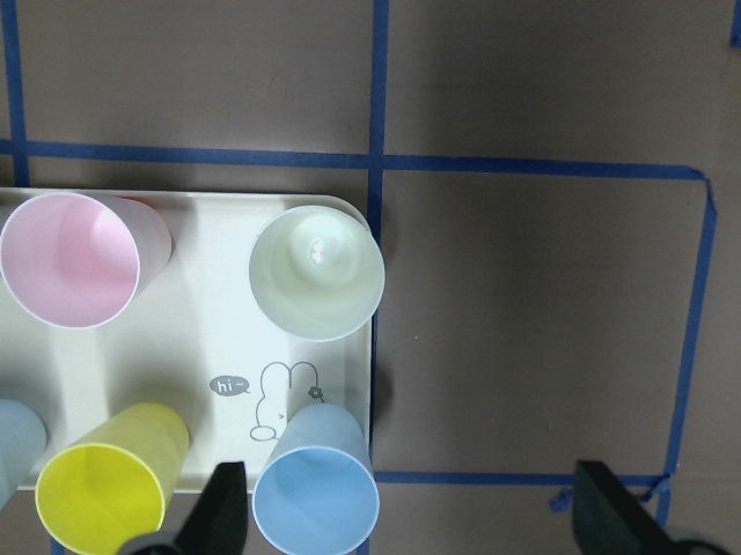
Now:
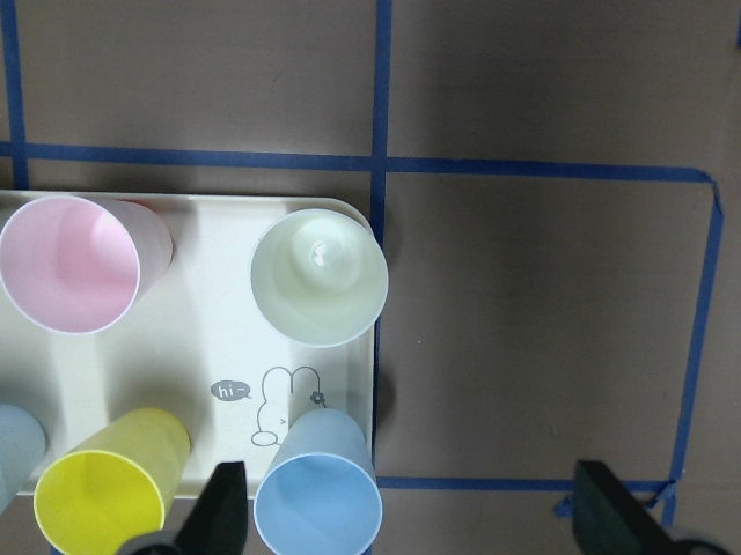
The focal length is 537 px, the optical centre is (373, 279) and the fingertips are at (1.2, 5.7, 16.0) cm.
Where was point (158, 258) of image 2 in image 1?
[157, 254]
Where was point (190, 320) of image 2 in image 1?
[189, 316]
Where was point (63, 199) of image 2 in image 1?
[63, 196]
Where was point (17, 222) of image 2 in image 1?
[19, 219]
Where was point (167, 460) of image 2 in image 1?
[167, 455]
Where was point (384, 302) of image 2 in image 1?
[380, 298]
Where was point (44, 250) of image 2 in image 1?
[45, 246]
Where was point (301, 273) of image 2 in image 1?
[299, 269]
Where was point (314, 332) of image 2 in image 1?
[312, 327]
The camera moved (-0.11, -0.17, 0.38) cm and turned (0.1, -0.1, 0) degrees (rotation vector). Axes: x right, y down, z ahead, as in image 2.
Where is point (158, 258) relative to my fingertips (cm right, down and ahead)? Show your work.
In image 1: (157, 254)
Lens distortion: small
Corrected for the turn = (157, 254) rotated by (-0.1, 0.1, 0) degrees = (158, 255)
Shift in y = 255 - 258 = -3 px, too small to triangulate
Estimated depth ≈ 32.8 cm
Right of the camera = (x - centre x) * depth / focal length = (158 - 373) * 32.8 / 537 = -13.1 cm
Down from the camera = (y - centre y) * depth / focal length = (258 - 279) * 32.8 / 537 = -1.3 cm
Offset = (right, down, depth) - fingertips = (-13.1, -1.3, 32.8) - (1.2, 5.7, 16.0) = (-14.3, -7.0, 16.8) cm
Between the fingers? no
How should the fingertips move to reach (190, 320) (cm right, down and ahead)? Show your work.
In image 1: (189, 316)
Lens distortion: small
Corrected for the turn = (189, 316) rotated by (-0.1, 0.1, 0) degrees = (190, 317)
Shift in y = 317 - 320 = -3 px, too small to triangulate
Estimated depth ≈ 38.0 cm
Right of the camera = (x - centre x) * depth / focal length = (190 - 373) * 38.0 / 537 = -12.9 cm
Down from the camera = (y - centre y) * depth / focal length = (320 - 279) * 38.0 / 537 = 2.9 cm
Offset = (right, down, depth) - fingertips = (-12.9, 2.9, 38.0) - (1.2, 5.7, 16.0) = (-14.1, -2.8, 22.0) cm
Between the fingers? no
